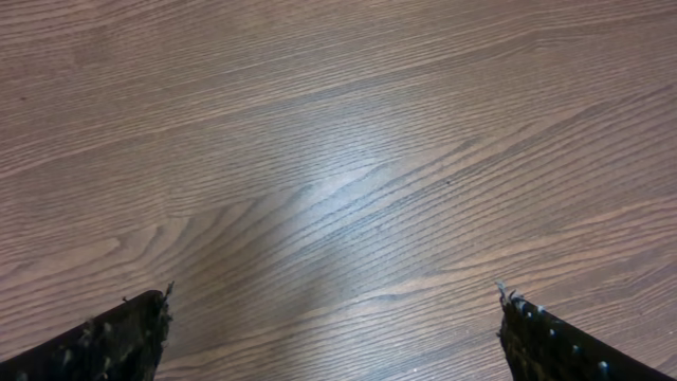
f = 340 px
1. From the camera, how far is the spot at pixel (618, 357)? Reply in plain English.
In this image, the depth of the spot at pixel (618, 357) is roughly 2.5 inches.
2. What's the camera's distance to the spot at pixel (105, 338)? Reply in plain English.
In camera coordinates, the spot at pixel (105, 338) has a depth of 2.8 inches.
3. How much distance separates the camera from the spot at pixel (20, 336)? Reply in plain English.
Seen from the camera, the spot at pixel (20, 336) lies at a depth of 11.9 inches.
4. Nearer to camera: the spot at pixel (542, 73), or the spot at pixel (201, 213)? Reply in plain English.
Comparing how far the spot at pixel (542, 73) and the spot at pixel (201, 213) are from the camera, the nearer is the spot at pixel (201, 213).
